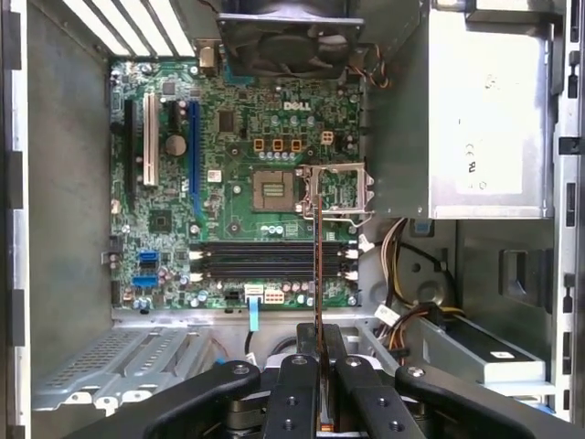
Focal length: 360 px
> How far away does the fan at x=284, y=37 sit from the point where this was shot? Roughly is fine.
The depth is 24 cm.
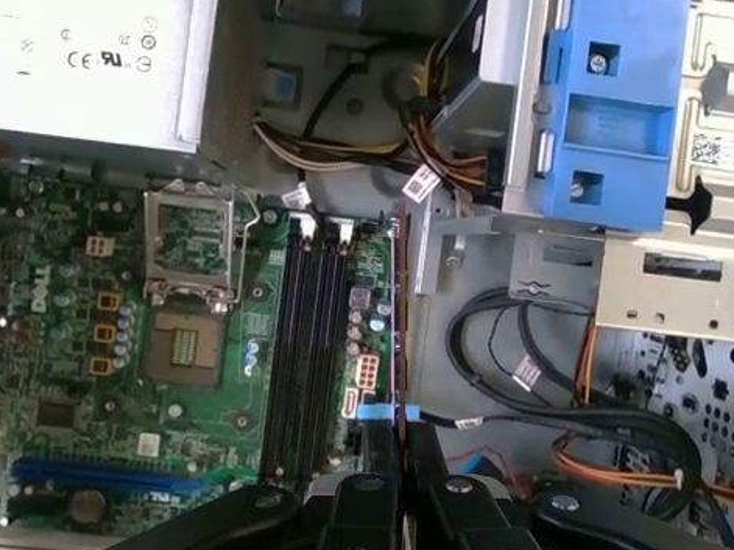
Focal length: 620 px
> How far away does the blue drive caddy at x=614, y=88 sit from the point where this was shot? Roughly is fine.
The depth is 20 cm.
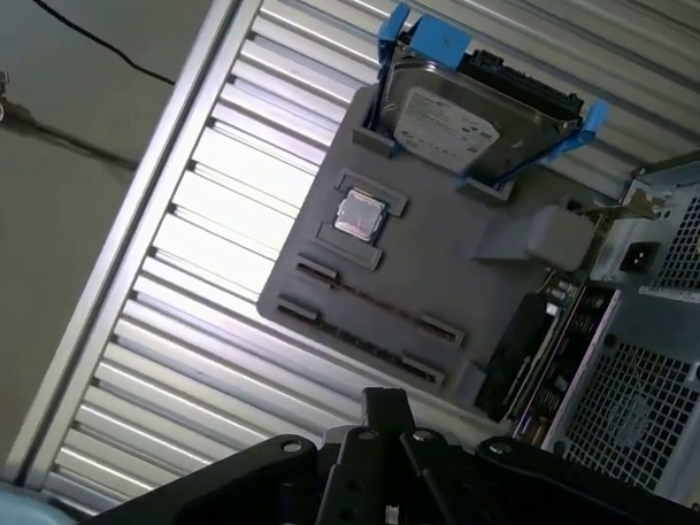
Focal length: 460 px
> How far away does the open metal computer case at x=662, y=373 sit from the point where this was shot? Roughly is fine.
The depth is 25 cm.
